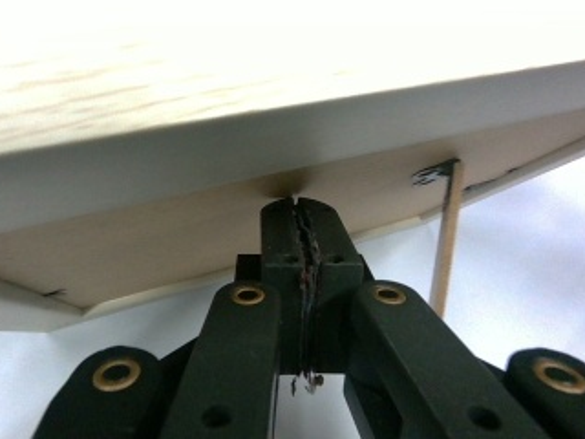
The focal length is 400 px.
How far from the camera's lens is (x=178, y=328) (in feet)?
0.694

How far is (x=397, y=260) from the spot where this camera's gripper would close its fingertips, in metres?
0.166

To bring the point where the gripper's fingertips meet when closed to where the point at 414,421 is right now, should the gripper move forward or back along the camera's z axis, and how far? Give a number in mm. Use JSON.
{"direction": "back", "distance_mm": 59}

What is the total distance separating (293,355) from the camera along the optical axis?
0.085 metres

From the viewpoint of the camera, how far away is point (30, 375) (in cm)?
18.4

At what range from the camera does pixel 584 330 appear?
257mm

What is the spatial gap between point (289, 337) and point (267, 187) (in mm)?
45

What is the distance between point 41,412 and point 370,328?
0.184 metres

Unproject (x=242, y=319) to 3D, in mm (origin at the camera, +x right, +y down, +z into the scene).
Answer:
(-9, 17, 67)

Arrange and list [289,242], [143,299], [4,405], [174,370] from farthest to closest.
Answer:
[143,299] → [4,405] → [289,242] → [174,370]

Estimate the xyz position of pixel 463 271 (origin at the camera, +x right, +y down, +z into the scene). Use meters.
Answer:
(0.110, 0.034, 0.268)

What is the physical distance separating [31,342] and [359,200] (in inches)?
7.09

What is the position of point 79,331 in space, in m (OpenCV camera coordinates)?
(-0.113, 0.060, 0.201)

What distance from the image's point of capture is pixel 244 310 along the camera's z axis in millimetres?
69

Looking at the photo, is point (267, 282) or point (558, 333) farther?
point (558, 333)

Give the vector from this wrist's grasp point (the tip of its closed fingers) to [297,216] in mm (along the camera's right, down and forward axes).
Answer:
(1, -8, -8)

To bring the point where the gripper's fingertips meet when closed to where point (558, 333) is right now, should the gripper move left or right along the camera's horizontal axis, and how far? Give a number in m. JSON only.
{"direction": "right", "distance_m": 0.160}

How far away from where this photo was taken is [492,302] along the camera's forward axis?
0.258m

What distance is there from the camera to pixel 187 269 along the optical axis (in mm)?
200

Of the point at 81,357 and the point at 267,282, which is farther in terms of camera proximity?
the point at 81,357

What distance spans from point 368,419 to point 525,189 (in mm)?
316

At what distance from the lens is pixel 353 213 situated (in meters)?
0.205

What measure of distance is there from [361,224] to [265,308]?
172mm

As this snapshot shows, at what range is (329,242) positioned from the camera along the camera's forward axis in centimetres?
8.9

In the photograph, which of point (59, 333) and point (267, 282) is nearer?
point (267, 282)

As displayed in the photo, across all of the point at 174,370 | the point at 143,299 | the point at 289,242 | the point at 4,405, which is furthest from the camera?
the point at 143,299
